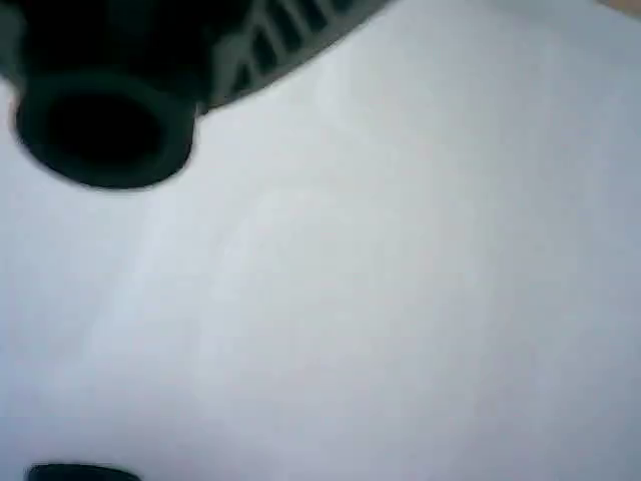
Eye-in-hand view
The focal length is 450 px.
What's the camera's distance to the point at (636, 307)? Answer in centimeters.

22.6 cm.

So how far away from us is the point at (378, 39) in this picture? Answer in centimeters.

18.5 cm.

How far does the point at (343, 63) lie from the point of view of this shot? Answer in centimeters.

18.9 cm.

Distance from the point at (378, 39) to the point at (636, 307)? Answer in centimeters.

18.2 cm.

